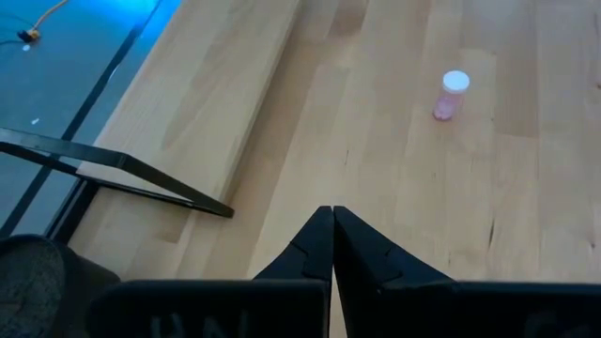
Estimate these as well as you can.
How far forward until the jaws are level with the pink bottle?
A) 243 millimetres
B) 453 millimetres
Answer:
A) 243 millimetres
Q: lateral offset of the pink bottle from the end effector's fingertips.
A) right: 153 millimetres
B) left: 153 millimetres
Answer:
A) right: 153 millimetres
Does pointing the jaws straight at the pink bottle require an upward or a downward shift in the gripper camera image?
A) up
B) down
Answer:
A) up
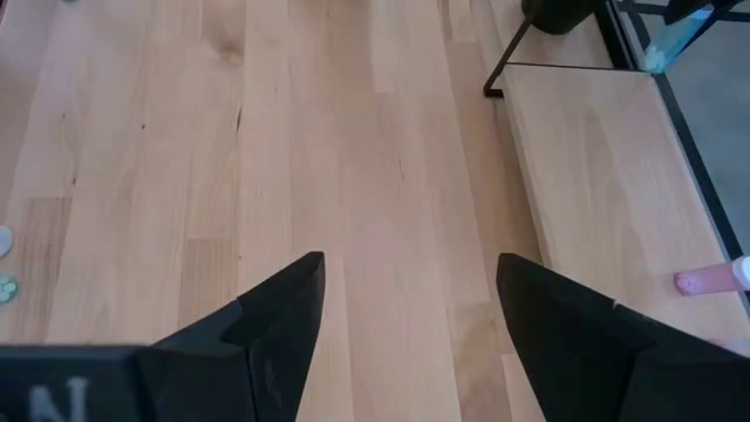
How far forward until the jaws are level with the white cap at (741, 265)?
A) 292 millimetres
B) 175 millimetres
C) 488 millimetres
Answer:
B) 175 millimetres
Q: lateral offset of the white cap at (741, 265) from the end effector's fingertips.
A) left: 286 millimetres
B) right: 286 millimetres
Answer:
B) right: 286 millimetres
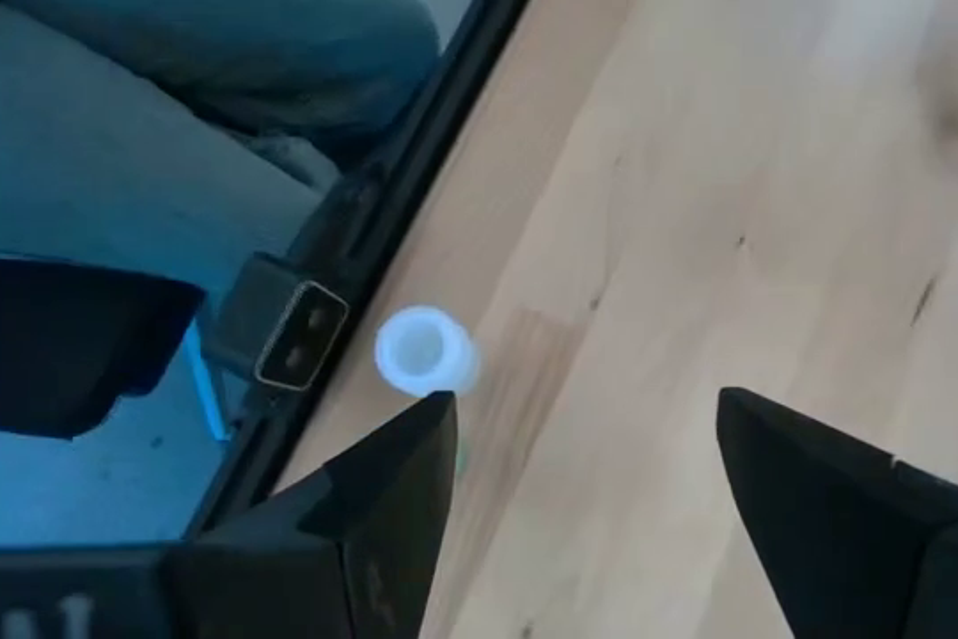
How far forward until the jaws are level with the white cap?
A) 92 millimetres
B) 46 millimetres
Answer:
A) 92 millimetres
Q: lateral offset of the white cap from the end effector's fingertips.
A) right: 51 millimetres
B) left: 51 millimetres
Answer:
B) left: 51 millimetres
